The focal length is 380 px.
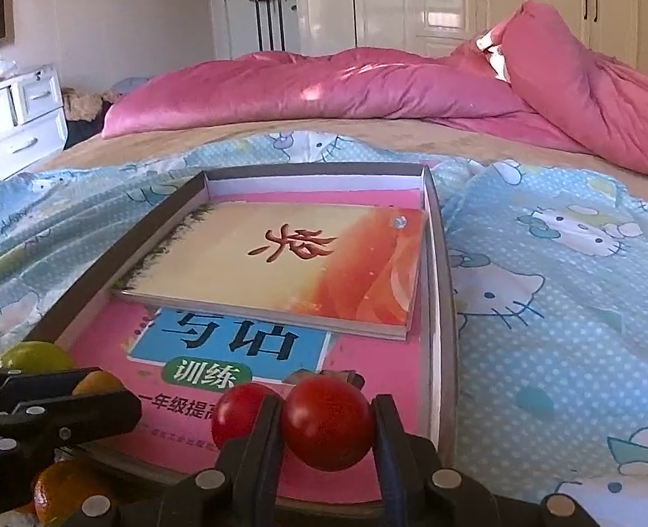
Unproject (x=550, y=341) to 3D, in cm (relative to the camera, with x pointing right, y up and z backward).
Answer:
(12.3, -3.9, -17.7)

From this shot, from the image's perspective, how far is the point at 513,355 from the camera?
0.176 metres

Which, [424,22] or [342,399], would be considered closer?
[342,399]

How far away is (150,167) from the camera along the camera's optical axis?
48.1 cm

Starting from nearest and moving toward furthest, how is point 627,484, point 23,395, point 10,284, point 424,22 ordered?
point 627,484
point 23,395
point 10,284
point 424,22

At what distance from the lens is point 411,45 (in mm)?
2235

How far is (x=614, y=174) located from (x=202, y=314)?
1.940 ft

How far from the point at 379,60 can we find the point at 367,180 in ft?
2.671

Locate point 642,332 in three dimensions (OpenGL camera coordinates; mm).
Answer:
(196, -35, -171)

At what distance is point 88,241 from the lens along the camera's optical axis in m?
0.307

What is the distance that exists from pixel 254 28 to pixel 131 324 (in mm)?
3472

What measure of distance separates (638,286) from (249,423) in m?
0.272

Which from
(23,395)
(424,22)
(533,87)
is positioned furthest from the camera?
(424,22)

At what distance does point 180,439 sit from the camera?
5.78 inches

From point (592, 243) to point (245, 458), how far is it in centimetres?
30.9

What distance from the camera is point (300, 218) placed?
29.6cm

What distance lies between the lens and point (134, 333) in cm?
21.2

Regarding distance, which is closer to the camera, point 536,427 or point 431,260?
point 536,427

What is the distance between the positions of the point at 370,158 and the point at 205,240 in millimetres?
211

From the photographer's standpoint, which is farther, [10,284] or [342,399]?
[10,284]

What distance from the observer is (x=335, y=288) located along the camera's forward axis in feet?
0.716

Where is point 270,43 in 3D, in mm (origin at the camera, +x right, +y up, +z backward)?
(-473, 1964, -2965)

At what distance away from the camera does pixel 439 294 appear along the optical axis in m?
0.184
